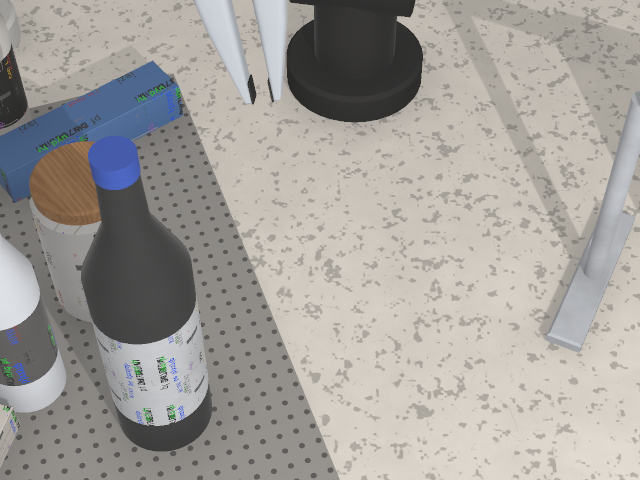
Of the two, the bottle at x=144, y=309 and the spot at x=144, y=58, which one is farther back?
The spot at x=144, y=58.
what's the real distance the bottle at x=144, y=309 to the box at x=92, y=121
372mm.
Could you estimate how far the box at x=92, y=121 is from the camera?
1095mm.
